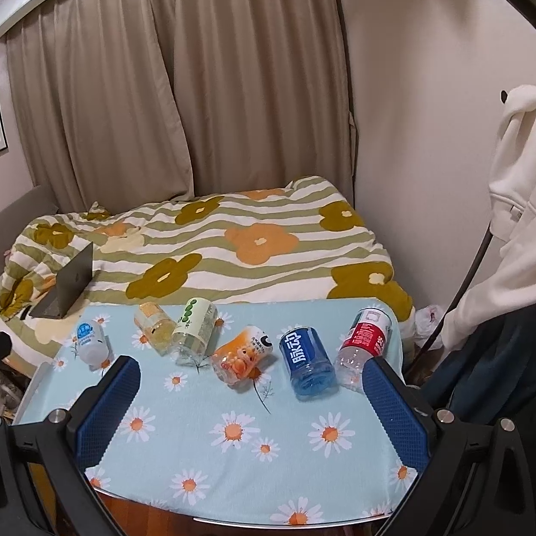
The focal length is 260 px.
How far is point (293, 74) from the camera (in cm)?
113.6
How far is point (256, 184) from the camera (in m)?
1.590
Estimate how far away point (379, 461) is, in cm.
26.0
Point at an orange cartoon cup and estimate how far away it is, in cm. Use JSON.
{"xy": [235, 358], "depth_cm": 36.7}
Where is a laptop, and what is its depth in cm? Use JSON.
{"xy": [73, 277], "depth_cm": 87.8}
